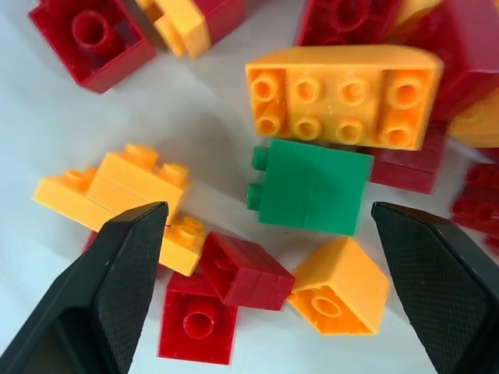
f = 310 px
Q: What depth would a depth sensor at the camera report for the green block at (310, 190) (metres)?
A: Roughly 0.114 m
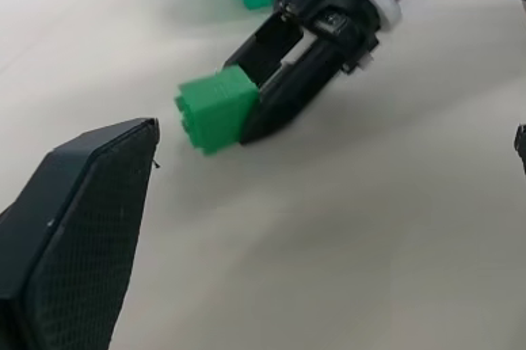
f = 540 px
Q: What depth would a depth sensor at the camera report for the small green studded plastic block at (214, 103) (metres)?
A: Roughly 0.287 m
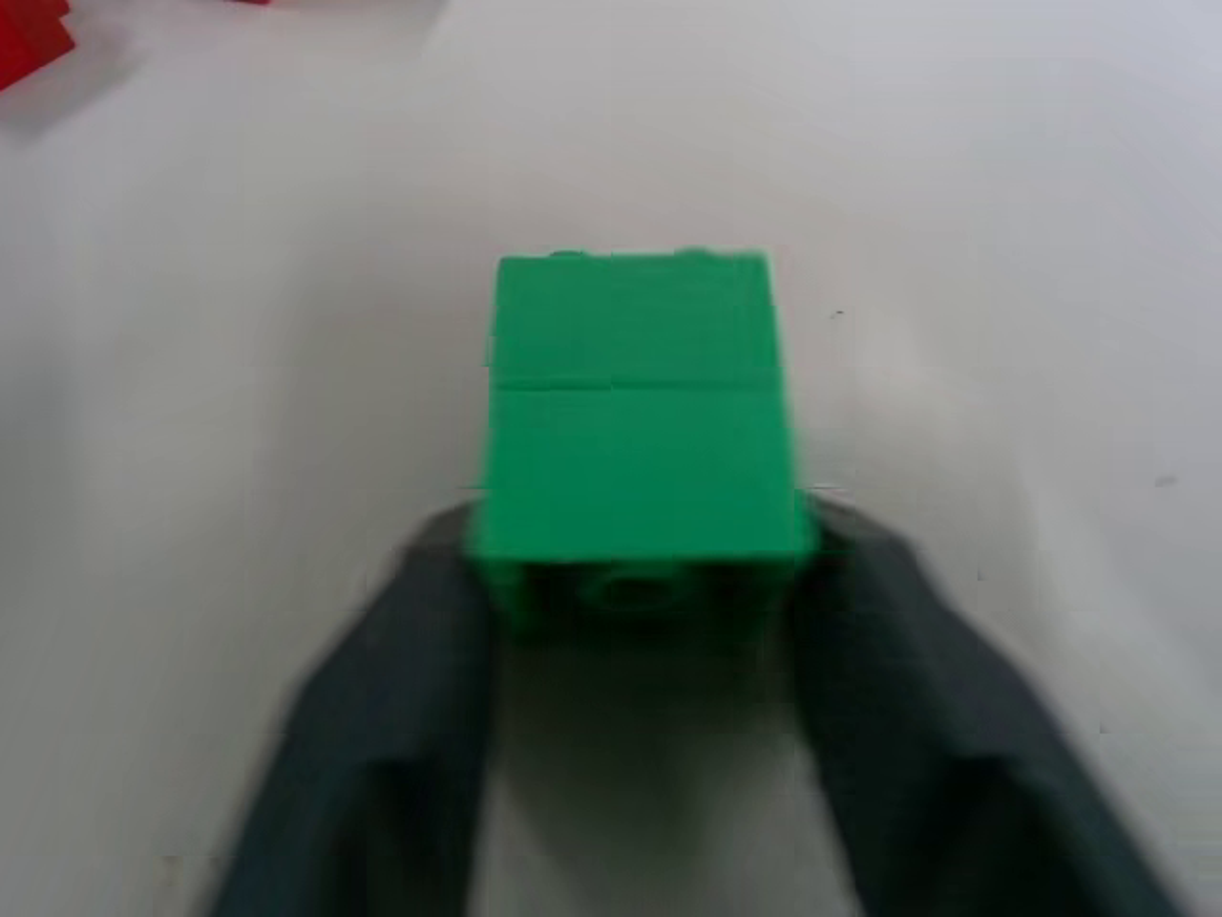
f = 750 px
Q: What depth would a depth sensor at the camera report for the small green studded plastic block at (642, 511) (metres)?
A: Roughly 0.072 m
